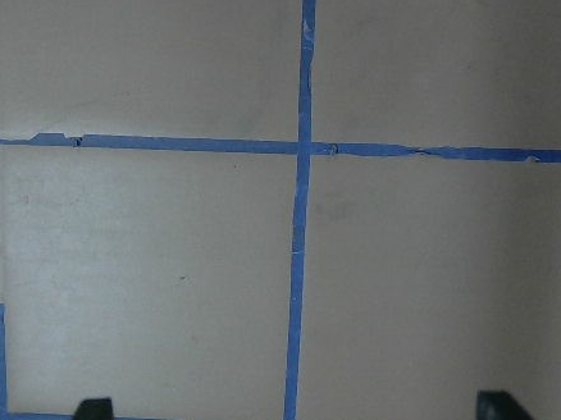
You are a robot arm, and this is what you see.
Work out how far the surface at x=77, y=291 is from the camera's viewpoint. Give it in cm. Round it. Number only.
=> 48
I'd like the distance from the camera to the surface at x=255, y=40. Give it in cm. Round it. Number only.
=> 45
Compute the depth of the surface at x=183, y=181 in camera coordinates. Give it in cm. Round it. Number only.
=> 47
Is the surface at x=135, y=281 at less than 20 centimetres from the camera? (yes/no)
=> no
